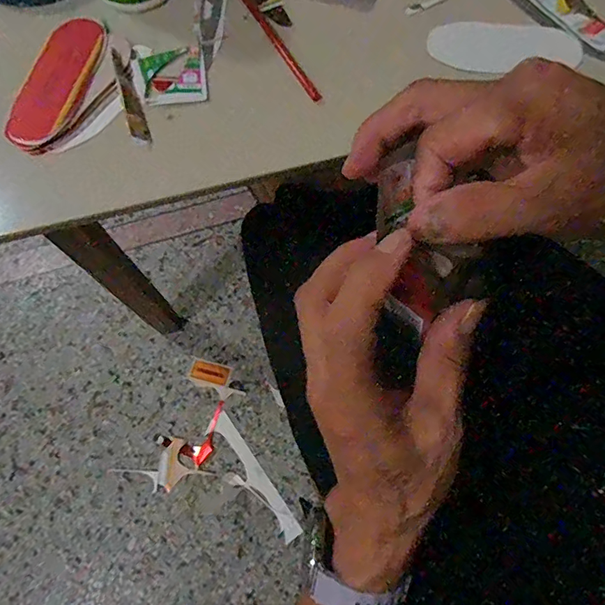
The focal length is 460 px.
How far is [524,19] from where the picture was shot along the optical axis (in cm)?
38.1

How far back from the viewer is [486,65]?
37.0cm

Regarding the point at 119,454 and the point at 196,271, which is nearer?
the point at 119,454

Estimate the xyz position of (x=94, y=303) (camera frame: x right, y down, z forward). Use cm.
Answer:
(-45.4, 0.2, 99.7)

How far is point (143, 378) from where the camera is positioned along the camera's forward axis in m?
0.95

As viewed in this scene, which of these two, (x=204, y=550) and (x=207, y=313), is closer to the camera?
(x=204, y=550)

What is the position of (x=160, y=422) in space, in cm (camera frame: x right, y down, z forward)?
(-28.6, 24.3, 92.2)

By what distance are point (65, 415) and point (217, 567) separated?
42.2cm

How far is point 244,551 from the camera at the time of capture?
851 millimetres

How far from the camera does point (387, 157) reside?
8.73 inches

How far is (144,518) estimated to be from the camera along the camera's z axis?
2.840 feet

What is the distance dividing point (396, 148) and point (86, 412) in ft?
2.97

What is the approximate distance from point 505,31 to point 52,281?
0.97 metres

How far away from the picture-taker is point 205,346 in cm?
97.1

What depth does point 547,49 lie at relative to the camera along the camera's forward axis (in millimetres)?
373

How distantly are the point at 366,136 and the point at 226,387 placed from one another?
31.11 inches

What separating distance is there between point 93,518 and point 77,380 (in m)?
0.27

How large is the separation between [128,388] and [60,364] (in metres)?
0.15

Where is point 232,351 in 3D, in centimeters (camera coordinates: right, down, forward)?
(-14.9, 10.5, 97.4)

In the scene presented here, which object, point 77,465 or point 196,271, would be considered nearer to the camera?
point 77,465

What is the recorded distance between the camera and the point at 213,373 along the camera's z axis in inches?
37.65
